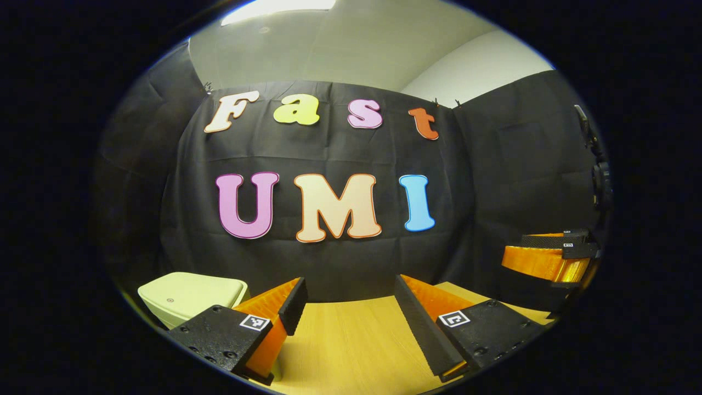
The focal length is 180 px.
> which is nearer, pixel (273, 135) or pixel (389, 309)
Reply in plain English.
Looks like pixel (389, 309).
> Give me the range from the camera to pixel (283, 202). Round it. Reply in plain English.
Close to 63 cm.
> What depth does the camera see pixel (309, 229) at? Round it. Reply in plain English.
Somewhere near 64 cm.
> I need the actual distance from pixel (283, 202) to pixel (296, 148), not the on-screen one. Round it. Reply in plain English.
I get 26 cm.
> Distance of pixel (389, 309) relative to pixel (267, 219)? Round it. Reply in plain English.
roughly 62 cm
